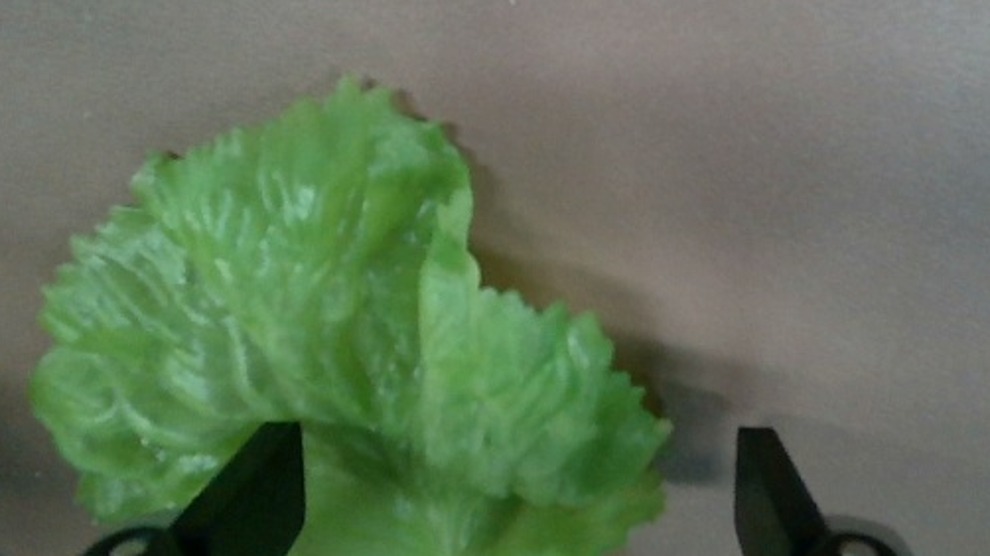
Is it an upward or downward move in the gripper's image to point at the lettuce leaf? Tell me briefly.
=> Up, as the camera sees it.
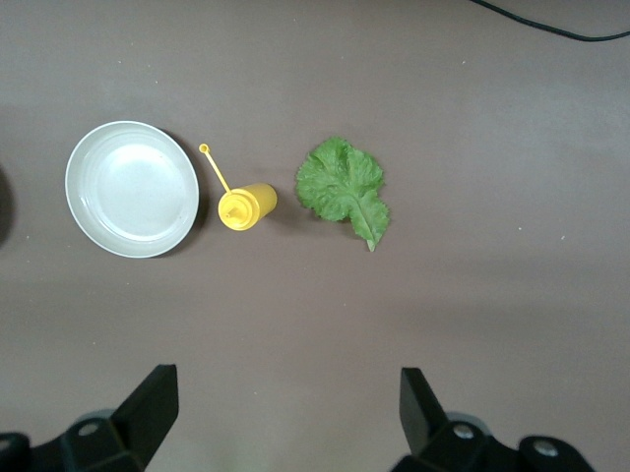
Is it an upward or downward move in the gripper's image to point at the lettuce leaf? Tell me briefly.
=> Up, as the camera sees it.
